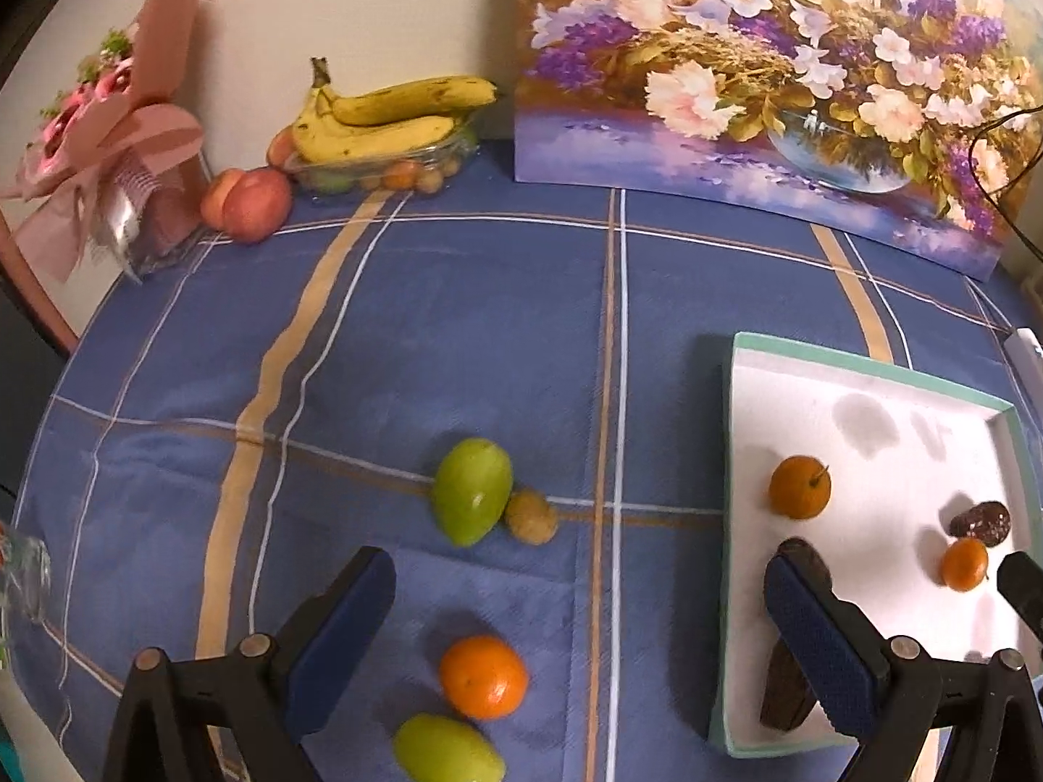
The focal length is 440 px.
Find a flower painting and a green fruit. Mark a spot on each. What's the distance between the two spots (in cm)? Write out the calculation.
Flower painting: pixel (812, 78), depth: about 25.5 cm
Green fruit: pixel (474, 477), depth: about 19.7 cm
Difference in the image plane: about 40.4 cm
Depth difference = 25.5 - 19.7 = 5.8 cm
Distance = sqrt(difference in the image plane^2 + depth difference^2) = sqrt(40.4^2 + 5.8^2) = 40.8 cm
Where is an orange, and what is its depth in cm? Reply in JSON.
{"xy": [482, 670], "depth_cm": 15.8}
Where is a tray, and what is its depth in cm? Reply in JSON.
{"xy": [912, 447], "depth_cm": 24.6}
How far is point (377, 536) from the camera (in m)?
0.21
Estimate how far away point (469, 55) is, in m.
0.32
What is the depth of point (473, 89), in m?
0.29
